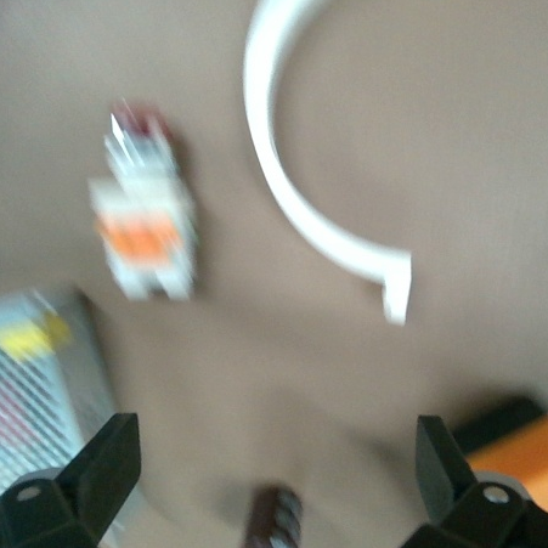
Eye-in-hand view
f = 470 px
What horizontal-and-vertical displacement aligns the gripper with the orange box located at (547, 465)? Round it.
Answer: Jog 11cm right and 2cm down.
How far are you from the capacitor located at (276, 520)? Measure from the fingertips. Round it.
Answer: About 9cm.
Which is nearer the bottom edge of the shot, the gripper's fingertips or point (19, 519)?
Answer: Point (19, 519) is nearer the bottom of the shot than the gripper's fingertips.
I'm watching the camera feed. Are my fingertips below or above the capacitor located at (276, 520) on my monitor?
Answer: The fingertips appear above the capacitor located at (276, 520) in the photo.
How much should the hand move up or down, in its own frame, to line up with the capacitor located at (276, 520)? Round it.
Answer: The gripper should go 7cm down.
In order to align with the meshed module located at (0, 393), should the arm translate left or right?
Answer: Looks like left.
